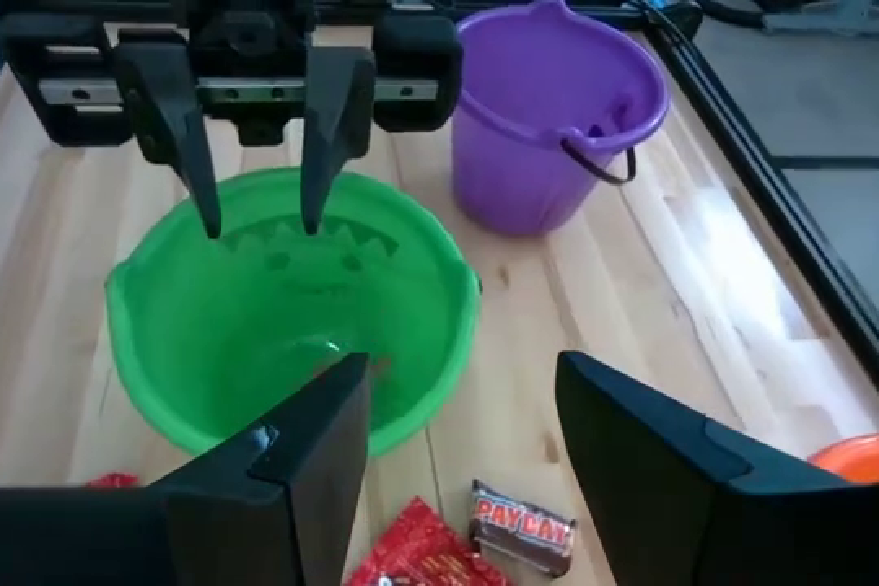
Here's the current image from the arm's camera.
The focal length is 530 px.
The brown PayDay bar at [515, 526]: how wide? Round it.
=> 3 cm
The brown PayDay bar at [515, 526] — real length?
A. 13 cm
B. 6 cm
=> B.
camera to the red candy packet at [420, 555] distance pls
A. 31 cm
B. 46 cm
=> A.
